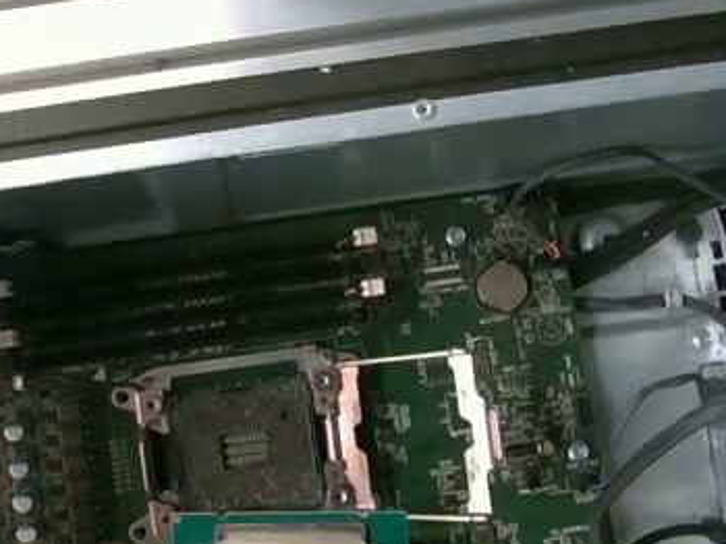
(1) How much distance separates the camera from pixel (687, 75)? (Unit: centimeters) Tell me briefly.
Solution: Maybe 20.9 centimetres.
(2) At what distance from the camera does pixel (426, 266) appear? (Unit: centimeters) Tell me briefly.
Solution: Looks like 35.0 centimetres.
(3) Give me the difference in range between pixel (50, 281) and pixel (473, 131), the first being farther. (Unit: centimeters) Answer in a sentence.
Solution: Pixel (50, 281) is farther by 7.2 centimetres.
